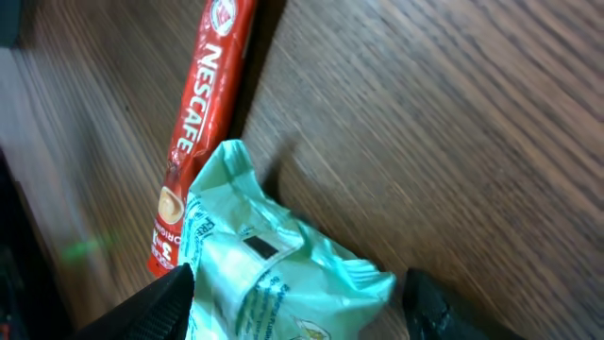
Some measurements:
### Distance of the wood table located at (453, 112) from the lens? Report lengths in centimeters.
8.5 centimetres.

### Distance of the crinkly mint-green packet located at (282, 274) from the lens? Report lengths in centimeters.
8.5 centimetres.

### Distance of the red Nescafe stick located at (204, 123) from the lens? Report lengths in centimeters.
12.6 centimetres.

### Distance of the surface at (508, 181) from the lens? Report lengths in centimeters.
8.0 centimetres.

### Distance of the surface at (461, 152) from the lens? Report lengths in centimeters.
8.5 centimetres.

### Distance of the surface at (129, 90) from the lens? Report lengths in centimeters.
17.2 centimetres.

### Is the surface at (556, 241) less than 18 centimetres out from the lens?
Yes.

